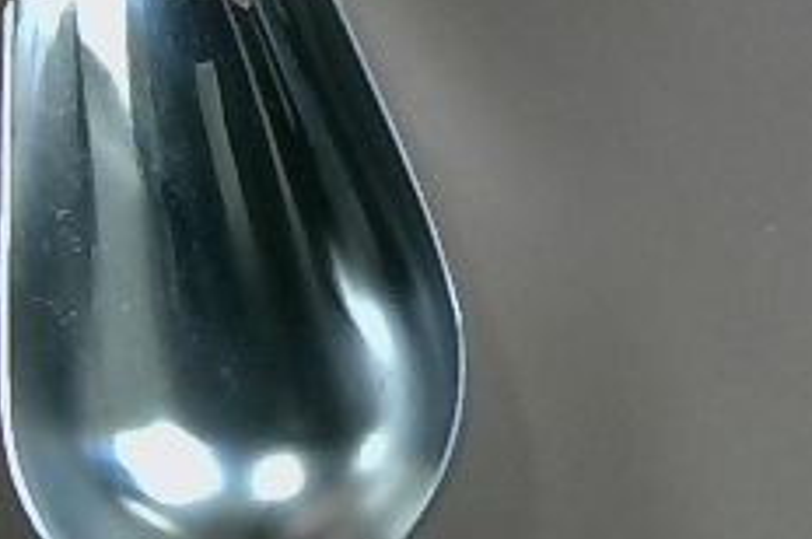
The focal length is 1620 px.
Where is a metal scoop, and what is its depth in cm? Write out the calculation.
Position in the image: (222, 323)
Edge pixels: (5, 451), (453, 451)
Size in pixels = 453 - 5 = 448 px
True size ≈ 9.3 cm
Distance from the camera = focal length × true size / size in pixels = 1620 × 9.3 / 448 = 33.6 cm
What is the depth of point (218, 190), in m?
0.336
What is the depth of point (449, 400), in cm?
31.1
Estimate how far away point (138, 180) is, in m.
0.338
